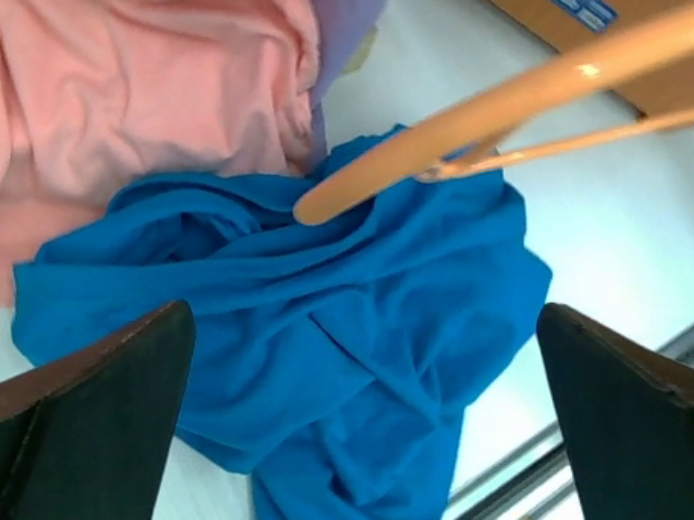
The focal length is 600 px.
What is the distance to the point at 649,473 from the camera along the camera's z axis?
9.1cm

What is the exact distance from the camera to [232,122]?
0.356 metres

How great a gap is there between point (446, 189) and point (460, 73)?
16.8cm

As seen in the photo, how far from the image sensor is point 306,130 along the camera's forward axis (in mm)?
371

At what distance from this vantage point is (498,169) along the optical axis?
417 millimetres

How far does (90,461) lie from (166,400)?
3.5 cm

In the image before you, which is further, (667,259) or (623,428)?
(667,259)

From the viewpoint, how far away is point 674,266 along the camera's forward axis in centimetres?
50.0

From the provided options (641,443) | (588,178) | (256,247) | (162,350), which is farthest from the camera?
(588,178)

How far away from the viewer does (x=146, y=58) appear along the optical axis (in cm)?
34.5

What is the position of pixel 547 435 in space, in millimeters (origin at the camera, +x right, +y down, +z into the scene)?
(147, 129, 431)

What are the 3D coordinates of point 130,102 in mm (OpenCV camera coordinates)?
(-124, -91, 343)

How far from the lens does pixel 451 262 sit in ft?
1.224

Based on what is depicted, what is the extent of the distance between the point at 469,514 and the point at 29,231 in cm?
33.6

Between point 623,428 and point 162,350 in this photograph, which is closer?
point 623,428

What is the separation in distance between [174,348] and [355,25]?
0.779ft

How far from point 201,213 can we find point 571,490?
32.3 cm

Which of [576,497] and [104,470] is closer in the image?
[104,470]

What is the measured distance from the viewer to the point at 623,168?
511mm

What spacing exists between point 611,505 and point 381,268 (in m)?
0.260

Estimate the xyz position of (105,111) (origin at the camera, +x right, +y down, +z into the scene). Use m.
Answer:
(-0.137, -0.085, 0.342)

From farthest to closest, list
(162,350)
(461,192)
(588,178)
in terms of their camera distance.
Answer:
1. (588,178)
2. (461,192)
3. (162,350)

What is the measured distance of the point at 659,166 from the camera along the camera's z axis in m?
0.523
